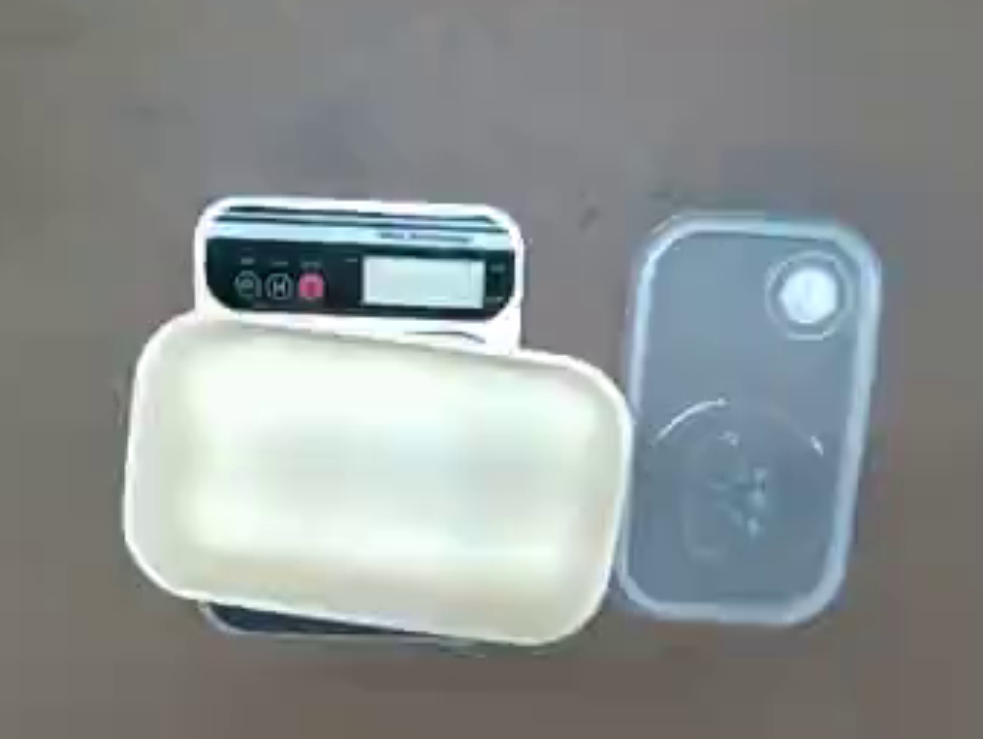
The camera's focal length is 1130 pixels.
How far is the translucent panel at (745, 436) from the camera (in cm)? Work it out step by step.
Real size: about 19.5 cm
Endpoints: (734, 624), (760, 215)
Size in the image = sqrt((760 - 734)^2 + (624 - 215)^2) = 410 px
Depth = focal length * real size / size in the image = 1130 * 19.5 / 410 = 53.7 cm
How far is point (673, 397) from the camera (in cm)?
53.0
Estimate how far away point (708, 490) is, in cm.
53.9
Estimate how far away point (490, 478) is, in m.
0.508
